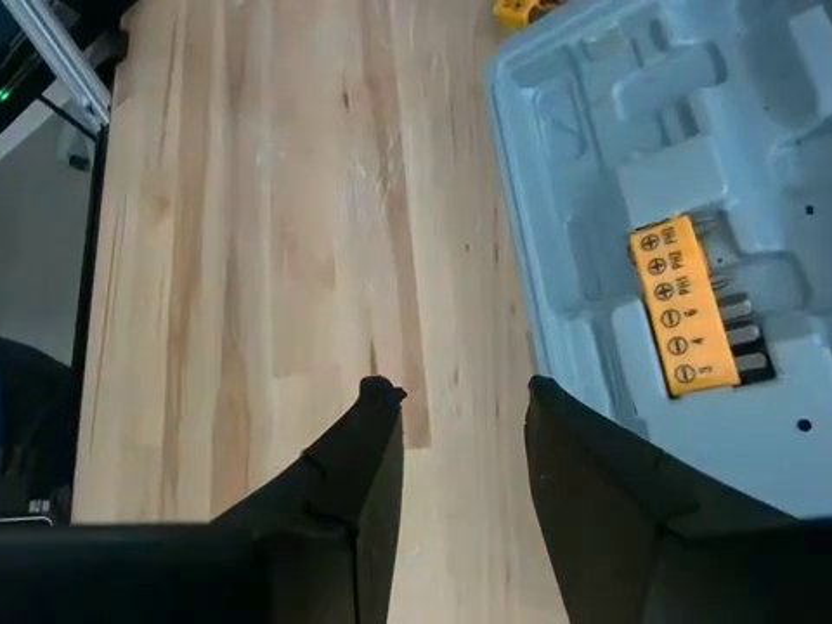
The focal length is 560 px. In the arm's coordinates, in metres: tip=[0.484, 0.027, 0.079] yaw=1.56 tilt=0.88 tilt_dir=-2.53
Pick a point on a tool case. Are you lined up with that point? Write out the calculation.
Tool case: pixel (753, 118)
Spot straight below the gripper: (607, 445)
Error right in the picture ≈ 0.055 m
Error up in the picture ≈ 0.088 m
Picture right, in the arm's axes = (cos(yaw), sin(yaw)) = (cos(1.56), sin(1.56)) = (0.011, 1.000)
Picture up, in the arm's axes = (-sin(yaw), cos(yaw)) = (-1.000, 0.011)
Move = error right × picture right + error up × picture up = 0.055 × (0.011, 1.000) + 0.088 × (-1.000, 0.011) = (-0.087, 0.056) m
Target = tip + move = (0.484, 0.027) + (-0.087, 0.056) = (0.397, 0.083) m
Length of the move = √((-0.087)² + 0.056²) = 0.103 m
Lined up (within 0.02 m)? 0.103 ≥ 0.02, so no
